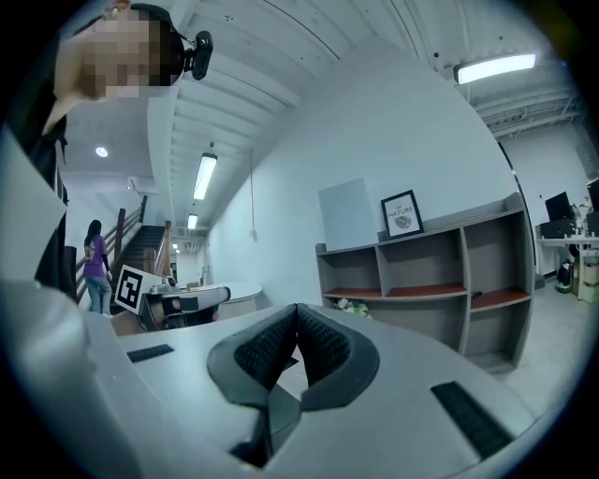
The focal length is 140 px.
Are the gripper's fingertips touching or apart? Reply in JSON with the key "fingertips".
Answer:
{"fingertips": "touching"}
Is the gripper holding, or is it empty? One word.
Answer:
Empty
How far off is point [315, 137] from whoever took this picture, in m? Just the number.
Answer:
0.93
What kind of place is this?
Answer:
It is an indoor office-like space with white walls, a staircase and a shelf unit.
